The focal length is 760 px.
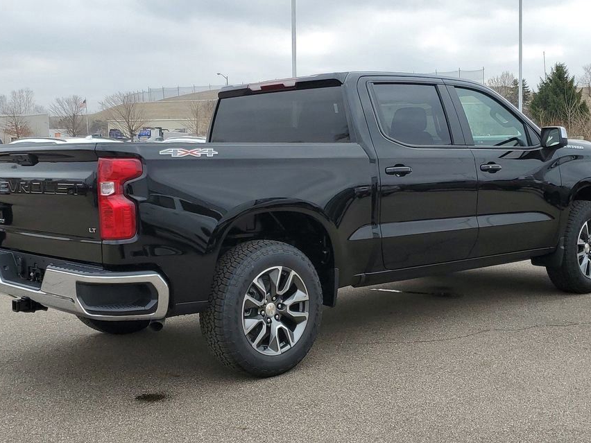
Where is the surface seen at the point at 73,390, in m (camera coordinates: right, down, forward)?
(-1.30, 0.99, 4.43)

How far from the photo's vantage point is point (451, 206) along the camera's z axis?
18.2ft

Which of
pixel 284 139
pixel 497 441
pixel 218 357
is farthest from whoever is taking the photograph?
pixel 284 139

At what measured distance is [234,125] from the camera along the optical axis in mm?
5947

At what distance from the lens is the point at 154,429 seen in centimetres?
380

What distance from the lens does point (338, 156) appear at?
4885 millimetres

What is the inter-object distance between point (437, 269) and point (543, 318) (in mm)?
1037

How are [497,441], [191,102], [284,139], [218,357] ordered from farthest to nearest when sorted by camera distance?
1. [191,102]
2. [284,139]
3. [218,357]
4. [497,441]

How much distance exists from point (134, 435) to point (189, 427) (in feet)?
0.89

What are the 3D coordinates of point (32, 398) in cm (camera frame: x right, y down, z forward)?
(-149, 101, 429)

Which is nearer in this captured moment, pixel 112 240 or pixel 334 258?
pixel 112 240

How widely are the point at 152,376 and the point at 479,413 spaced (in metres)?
1.99

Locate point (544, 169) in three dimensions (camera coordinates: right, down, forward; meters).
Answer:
(2.06, -0.43, 6.29)

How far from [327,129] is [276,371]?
1.75 metres

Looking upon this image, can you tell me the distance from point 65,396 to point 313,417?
4.80ft

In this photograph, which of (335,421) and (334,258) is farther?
(334,258)

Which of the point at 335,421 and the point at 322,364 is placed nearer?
the point at 335,421

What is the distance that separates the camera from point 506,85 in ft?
240

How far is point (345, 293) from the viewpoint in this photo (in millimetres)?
7171

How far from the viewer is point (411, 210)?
5.31 metres

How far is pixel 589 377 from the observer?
14.6 ft

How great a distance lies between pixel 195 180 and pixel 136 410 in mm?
1288

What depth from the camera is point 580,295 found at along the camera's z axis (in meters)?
6.75
